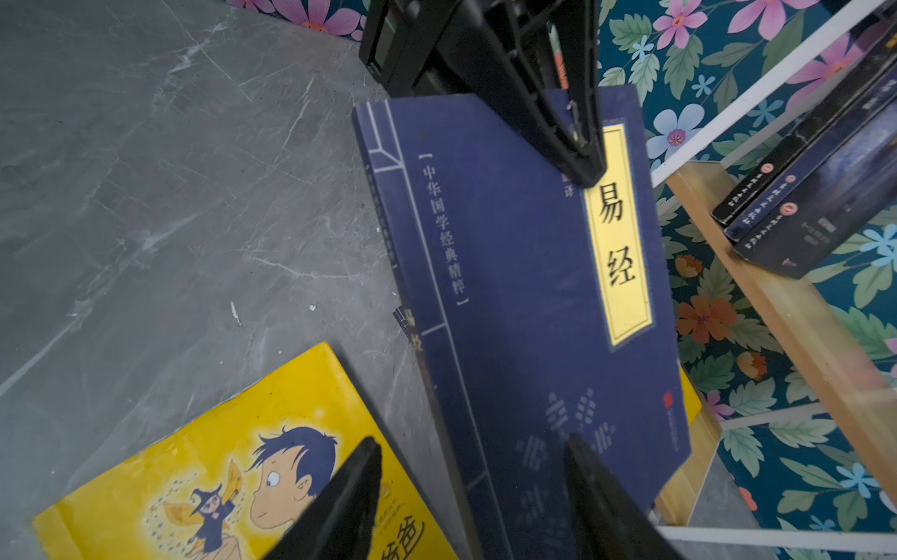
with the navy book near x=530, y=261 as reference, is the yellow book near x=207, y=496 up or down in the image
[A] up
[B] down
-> B
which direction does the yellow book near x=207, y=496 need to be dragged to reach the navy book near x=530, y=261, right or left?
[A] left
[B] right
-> B
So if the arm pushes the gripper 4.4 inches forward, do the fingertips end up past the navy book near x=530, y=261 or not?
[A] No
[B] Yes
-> B
